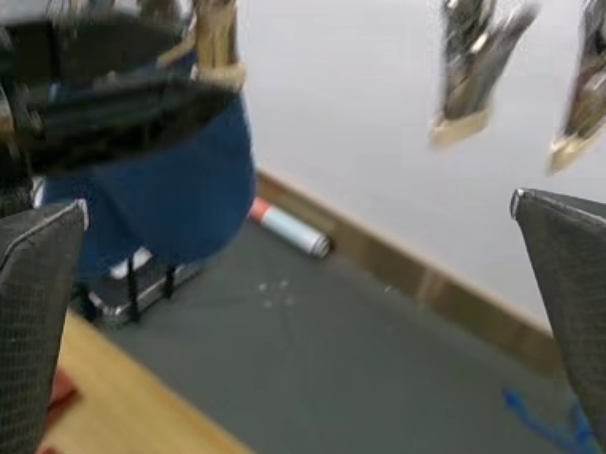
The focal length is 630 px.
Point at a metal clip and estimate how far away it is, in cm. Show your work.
Position in the image: (479, 48)
Edge pixels: (442, 13), (514, 47)
Apparent size = sqrt((514 - 442)^2 + (47 - 13)^2) = 80 px
Real size ≈ 2.0 cm
Distance = focal length * real size / apparent size = 630 * 2.0 / 80 = 15.8 cm
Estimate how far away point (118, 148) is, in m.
0.198
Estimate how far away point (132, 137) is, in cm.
19.8
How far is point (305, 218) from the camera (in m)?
1.252
